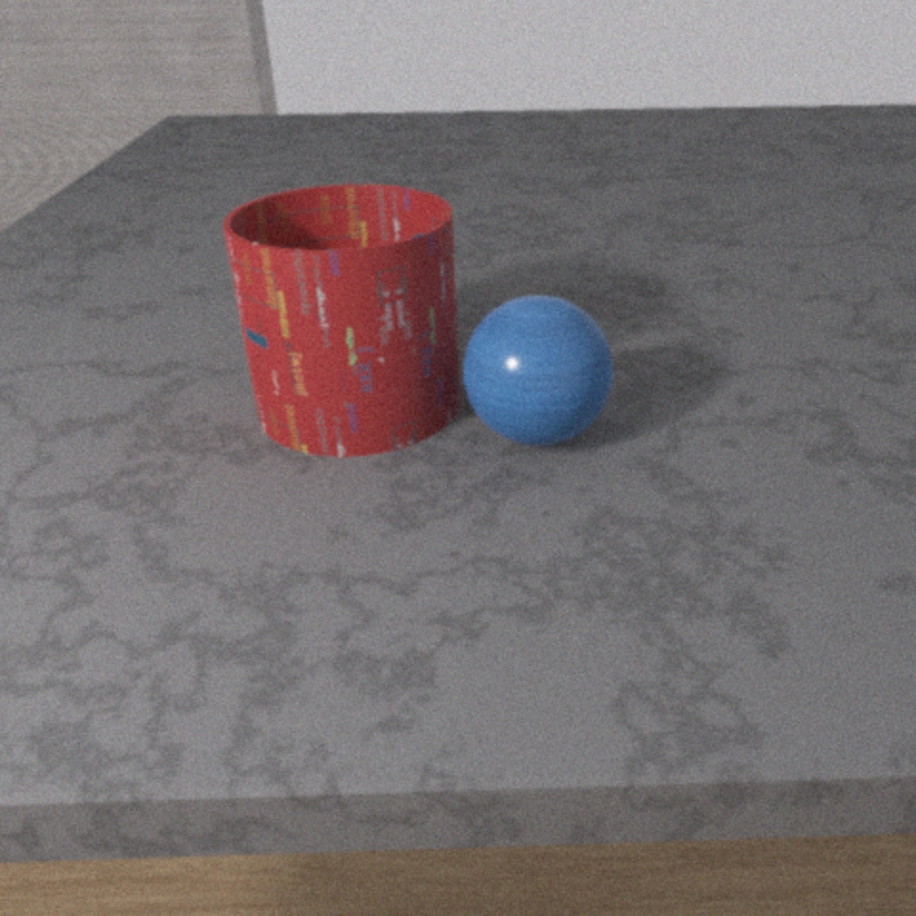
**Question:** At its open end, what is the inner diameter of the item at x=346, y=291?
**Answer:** 9.5 cm

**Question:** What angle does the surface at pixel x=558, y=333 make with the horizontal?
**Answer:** 37°

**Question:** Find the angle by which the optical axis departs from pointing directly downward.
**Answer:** 58°

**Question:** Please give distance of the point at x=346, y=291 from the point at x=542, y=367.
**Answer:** 8.6 cm

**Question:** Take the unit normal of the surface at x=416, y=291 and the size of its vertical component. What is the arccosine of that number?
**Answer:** 90°

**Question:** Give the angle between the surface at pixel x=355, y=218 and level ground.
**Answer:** 90°

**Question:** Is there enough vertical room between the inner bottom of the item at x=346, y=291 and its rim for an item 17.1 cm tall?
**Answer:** Nope

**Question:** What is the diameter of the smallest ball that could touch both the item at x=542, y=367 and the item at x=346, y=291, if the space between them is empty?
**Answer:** 1.0 cm

